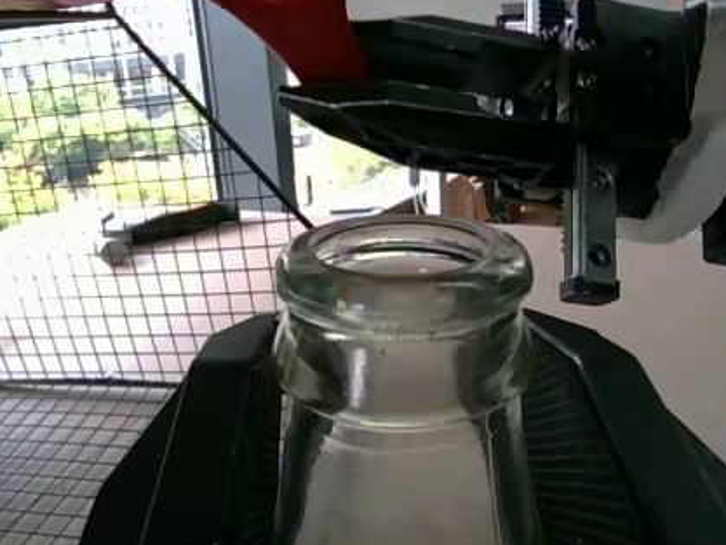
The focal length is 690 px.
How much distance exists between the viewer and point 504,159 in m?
0.166

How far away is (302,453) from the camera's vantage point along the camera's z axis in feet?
0.270

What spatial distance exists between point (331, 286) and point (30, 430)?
0.326 meters

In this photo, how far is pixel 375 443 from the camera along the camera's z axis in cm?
7.9

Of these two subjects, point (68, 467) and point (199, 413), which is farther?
point (68, 467)

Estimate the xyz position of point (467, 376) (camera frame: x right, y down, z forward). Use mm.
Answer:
(12, 12, 77)

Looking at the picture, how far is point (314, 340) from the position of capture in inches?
3.09

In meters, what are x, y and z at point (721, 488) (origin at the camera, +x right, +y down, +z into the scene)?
(0.033, 0.020, 0.063)

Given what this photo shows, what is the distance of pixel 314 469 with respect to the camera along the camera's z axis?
0.082 m

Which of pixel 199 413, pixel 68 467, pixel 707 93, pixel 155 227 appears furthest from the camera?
pixel 155 227

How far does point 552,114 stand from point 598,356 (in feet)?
0.342

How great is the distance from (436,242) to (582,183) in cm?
8.6

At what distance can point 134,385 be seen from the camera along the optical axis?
38.1cm

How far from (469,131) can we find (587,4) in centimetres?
4.1

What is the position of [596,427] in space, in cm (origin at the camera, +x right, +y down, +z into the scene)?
(2.4, 1.6, 7.1)

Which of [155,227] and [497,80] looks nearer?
[497,80]

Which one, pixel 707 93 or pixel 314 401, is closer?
pixel 314 401

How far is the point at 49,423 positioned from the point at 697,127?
0.327 meters

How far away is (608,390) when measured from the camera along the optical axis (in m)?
0.075

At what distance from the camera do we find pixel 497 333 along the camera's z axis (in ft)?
0.253

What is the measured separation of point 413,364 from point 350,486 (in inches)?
0.68

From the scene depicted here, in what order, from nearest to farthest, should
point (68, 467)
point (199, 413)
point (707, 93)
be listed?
point (199, 413)
point (707, 93)
point (68, 467)

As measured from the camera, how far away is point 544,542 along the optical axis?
8.6 cm
